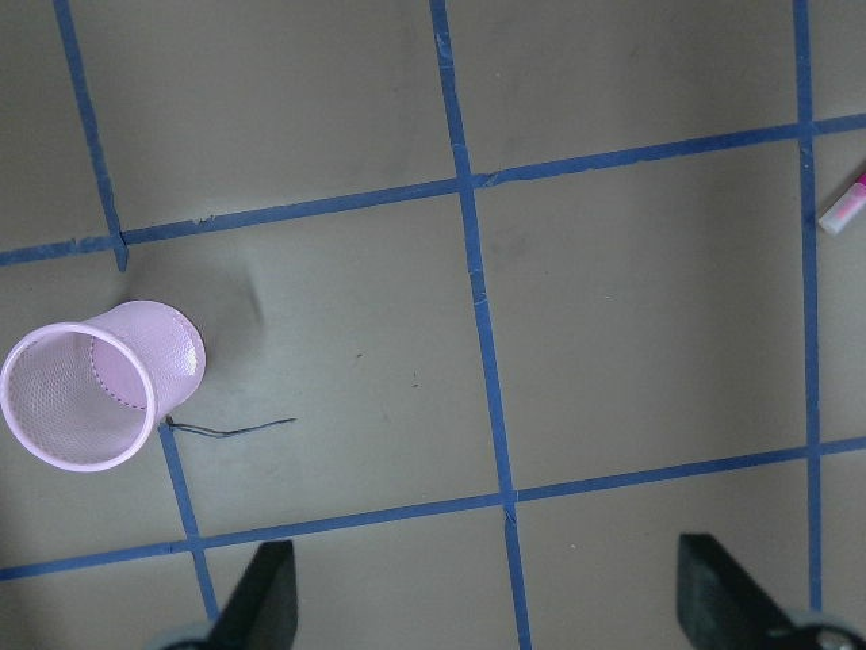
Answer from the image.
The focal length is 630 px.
The lateral correction needed for the pink pen at (831, 222) is to the right.
Moving straight along its axis, the tool tip reaches the level of the pink pen at (831, 222) after 0.29 metres.
To point right at the pink pen at (831, 222), the image-frame shift for the gripper is up.
